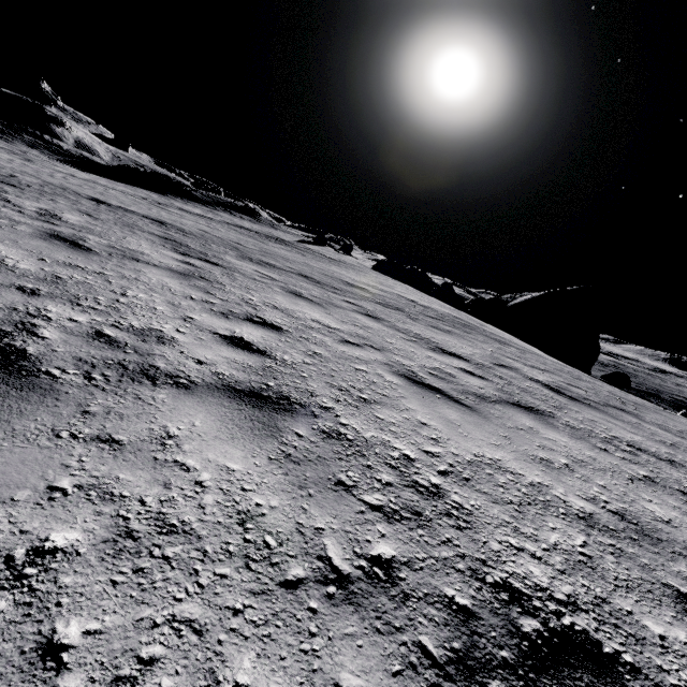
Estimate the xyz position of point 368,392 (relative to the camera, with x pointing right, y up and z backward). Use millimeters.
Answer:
(264, -511, -3592)

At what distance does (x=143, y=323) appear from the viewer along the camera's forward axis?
3.30m

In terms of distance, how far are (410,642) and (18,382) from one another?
2358mm

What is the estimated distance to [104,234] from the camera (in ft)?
22.2

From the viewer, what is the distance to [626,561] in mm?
2275

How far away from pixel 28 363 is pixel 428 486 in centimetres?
267

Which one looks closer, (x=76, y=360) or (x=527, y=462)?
(x=76, y=360)

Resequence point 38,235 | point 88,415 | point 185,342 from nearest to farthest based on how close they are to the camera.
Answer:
point 88,415 → point 185,342 → point 38,235

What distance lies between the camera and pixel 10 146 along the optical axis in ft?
90.4

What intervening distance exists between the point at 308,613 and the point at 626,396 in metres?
12.2

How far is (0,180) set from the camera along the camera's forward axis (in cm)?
878

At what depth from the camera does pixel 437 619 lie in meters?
1.43

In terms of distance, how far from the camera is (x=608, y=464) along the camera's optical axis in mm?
3953

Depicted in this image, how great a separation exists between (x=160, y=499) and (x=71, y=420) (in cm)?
73

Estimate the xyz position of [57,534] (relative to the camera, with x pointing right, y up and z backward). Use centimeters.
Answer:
(-104, -69, -125)

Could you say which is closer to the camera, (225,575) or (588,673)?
(225,575)

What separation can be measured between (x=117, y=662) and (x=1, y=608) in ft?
1.25

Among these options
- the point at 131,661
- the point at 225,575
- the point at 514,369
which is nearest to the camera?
the point at 131,661

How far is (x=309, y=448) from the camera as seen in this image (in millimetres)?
2283

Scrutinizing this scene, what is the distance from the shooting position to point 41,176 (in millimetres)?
13375

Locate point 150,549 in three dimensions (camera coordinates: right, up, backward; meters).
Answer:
(-0.73, -0.78, -1.31)

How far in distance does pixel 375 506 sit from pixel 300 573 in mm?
653

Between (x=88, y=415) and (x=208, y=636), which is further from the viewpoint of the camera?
(x=88, y=415)
